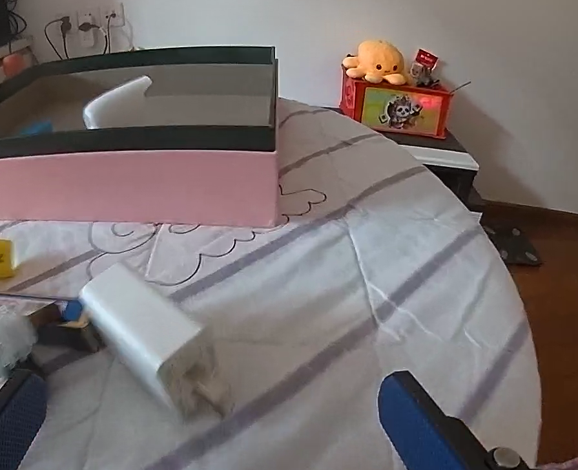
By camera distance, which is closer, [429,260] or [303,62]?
[429,260]

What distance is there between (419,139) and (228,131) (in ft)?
3.638

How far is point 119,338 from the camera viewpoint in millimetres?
117

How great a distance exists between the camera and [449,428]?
7.9cm

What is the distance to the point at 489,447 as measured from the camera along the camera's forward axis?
0.399ft

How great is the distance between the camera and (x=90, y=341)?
0.143 meters

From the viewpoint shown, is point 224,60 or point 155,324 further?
point 224,60

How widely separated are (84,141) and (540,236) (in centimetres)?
184.6

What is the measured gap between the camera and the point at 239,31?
1173 mm

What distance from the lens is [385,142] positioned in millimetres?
330

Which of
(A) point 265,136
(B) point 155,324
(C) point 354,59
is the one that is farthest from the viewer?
(C) point 354,59

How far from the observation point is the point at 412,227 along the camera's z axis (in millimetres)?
230

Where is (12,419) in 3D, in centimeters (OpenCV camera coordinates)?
(-6.4, 4.4, 7.0)

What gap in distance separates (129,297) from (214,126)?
0.102 metres

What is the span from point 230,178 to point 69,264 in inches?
3.83

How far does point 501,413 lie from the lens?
0.133 meters

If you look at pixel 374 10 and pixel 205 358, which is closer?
pixel 205 358

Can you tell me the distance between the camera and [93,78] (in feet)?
1.240

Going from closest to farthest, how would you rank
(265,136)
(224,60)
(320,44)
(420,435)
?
(420,435)
(265,136)
(224,60)
(320,44)

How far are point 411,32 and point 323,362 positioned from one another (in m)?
1.341

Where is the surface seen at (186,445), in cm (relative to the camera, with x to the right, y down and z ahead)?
(-3.2, 7.1, 11.7)

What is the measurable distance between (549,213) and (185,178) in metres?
1.930

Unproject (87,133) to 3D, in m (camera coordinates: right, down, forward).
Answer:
(-0.105, -0.056, 0.189)
